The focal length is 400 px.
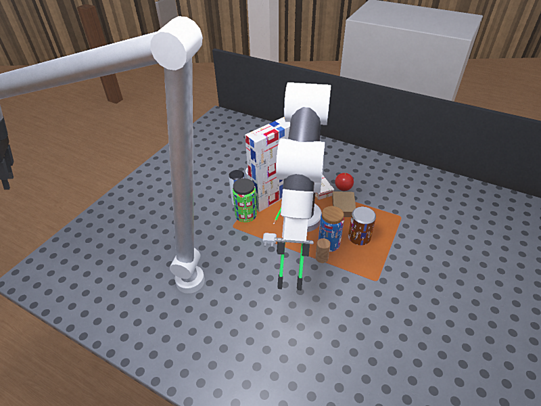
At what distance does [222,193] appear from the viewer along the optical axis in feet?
4.873

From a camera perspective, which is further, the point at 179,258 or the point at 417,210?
the point at 417,210

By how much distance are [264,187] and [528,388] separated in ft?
2.964

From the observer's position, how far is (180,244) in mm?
1036

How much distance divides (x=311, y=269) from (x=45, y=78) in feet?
2.790

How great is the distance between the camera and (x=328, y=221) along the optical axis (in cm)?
117.9

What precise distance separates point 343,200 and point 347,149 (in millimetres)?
352

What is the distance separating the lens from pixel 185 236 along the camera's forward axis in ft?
3.316

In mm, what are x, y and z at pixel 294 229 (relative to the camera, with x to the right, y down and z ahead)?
(57, 62, 945)

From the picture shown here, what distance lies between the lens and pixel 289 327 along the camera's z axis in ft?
3.559

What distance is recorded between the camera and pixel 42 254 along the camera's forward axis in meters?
1.285

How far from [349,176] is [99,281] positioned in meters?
0.906

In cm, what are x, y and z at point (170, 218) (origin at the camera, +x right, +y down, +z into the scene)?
(-35.0, 5.3, 139.5)

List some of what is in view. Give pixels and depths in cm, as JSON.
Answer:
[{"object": "box", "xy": [344, 201], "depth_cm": 139.9}, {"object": "can", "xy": [362, 225], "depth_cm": 122.3}, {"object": "charger", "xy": [269, 239], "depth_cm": 129.1}, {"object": "cylinder", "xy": [322, 250], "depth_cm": 119.8}]

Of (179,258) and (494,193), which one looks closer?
(179,258)

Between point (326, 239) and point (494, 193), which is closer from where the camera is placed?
point (326, 239)

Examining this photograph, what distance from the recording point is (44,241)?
256.6 cm

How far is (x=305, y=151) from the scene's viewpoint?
2.983ft
